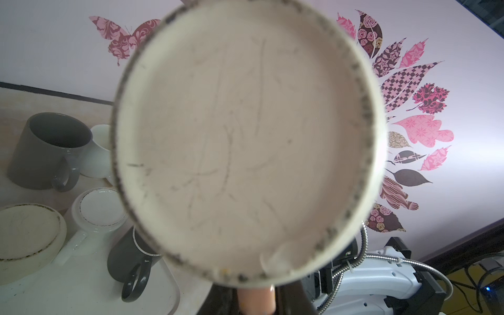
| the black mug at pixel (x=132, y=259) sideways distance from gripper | 8.3 in left. |
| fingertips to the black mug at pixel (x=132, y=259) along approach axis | 5.3 in. |
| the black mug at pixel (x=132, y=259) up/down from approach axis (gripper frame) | 8.2 in down. |
